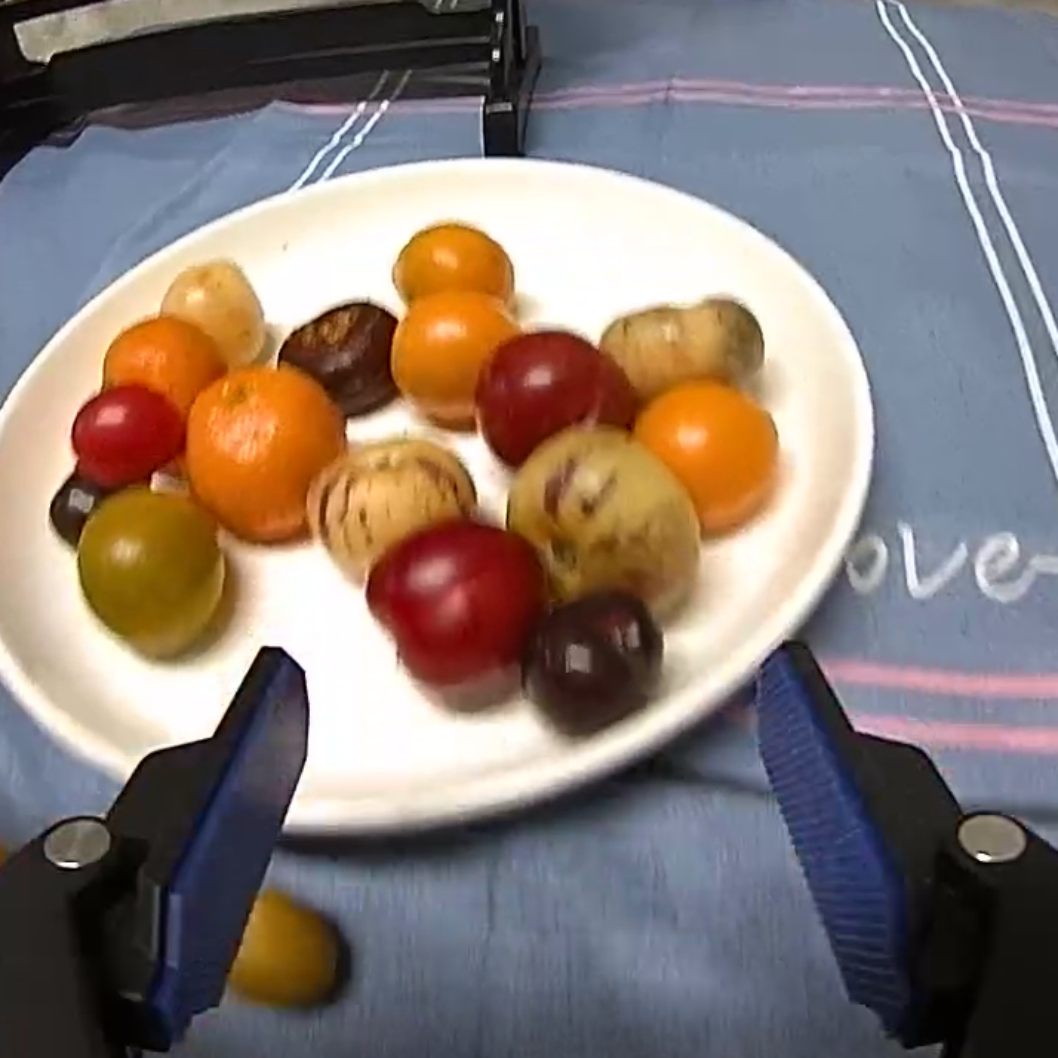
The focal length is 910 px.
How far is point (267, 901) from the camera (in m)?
0.151
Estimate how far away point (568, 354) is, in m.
0.225
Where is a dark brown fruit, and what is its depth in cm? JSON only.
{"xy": [348, 343], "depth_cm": 26.7}
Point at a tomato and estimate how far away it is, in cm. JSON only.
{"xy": [126, 430], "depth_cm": 21.4}
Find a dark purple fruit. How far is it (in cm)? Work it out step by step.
Position in the image: (596, 651)
Opposite edges: (526, 691), (660, 632)
Span in pixels = √((660 − 526)² + (691 − 632)²) = 146 px
True span ≈ 2.9 cm
Depth = focal length × true span / span in pixels = 910 × 2.9 / 146 = 18.1 cm
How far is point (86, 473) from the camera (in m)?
0.217
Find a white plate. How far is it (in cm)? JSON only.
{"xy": [596, 242], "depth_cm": 31.2}
